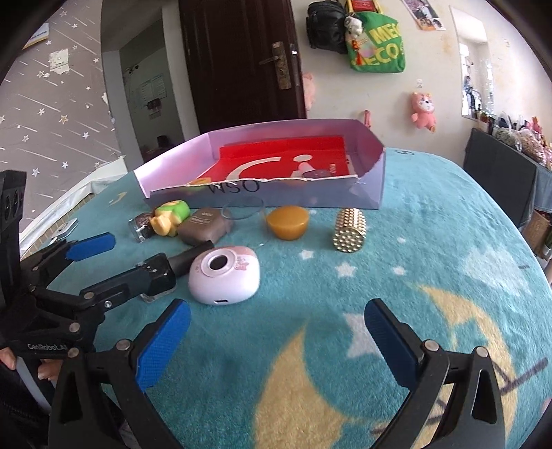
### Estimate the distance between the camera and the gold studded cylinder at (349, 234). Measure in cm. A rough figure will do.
About 15 cm

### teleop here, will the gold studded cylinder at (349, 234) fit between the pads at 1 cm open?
No

